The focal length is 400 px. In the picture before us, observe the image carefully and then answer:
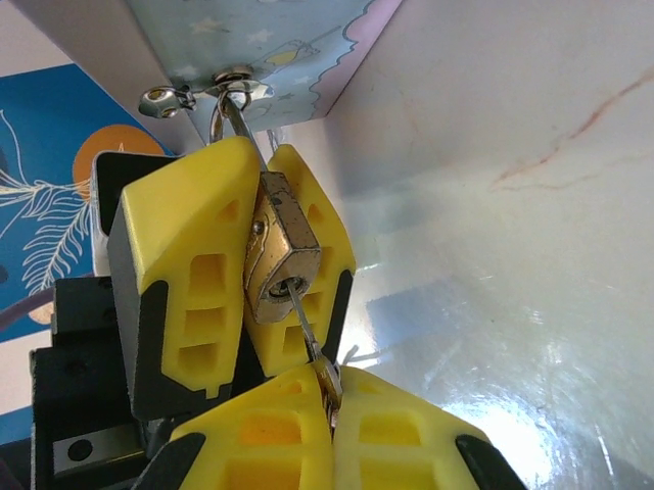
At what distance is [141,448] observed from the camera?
11.8cm

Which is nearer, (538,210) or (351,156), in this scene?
(538,210)

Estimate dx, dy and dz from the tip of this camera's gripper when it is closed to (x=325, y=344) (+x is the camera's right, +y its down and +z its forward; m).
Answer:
(-0.001, -0.003, 0.029)

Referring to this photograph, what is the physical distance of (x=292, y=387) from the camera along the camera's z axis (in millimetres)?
81

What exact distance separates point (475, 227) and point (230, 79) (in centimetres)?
7.8

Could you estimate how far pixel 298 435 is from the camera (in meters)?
0.070

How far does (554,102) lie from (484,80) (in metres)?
0.018

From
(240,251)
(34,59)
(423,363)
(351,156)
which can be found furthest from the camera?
(34,59)

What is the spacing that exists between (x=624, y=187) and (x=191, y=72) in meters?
0.099

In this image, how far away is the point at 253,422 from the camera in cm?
7.2

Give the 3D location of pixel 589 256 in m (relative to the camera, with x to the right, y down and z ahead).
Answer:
(0.042, 0.002, 0.063)

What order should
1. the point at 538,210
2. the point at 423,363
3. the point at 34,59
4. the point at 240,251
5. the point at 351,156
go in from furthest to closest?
the point at 34,59 > the point at 351,156 > the point at 423,363 > the point at 240,251 > the point at 538,210

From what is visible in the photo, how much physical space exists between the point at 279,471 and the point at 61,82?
787 millimetres

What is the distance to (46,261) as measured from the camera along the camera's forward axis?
0.680 m

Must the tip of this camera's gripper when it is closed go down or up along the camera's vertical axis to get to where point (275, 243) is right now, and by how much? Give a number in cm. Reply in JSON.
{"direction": "up", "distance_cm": 3.4}

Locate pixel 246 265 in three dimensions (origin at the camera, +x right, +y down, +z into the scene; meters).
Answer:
(-0.019, 0.005, 0.097)

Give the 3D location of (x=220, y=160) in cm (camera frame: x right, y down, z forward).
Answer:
(-2.4, -1.9, 9.4)

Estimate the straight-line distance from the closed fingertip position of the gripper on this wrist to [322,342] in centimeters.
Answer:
2.8

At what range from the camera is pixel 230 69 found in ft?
0.358

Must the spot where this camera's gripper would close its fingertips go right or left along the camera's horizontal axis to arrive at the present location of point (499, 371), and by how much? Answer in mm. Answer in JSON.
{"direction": "right", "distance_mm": 43}

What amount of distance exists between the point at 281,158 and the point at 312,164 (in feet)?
0.568

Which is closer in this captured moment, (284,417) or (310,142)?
(284,417)

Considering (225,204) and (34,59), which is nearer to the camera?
(225,204)

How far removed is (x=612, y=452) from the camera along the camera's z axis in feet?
0.228

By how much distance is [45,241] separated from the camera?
0.676 meters

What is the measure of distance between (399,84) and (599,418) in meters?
0.090

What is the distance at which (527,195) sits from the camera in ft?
0.238
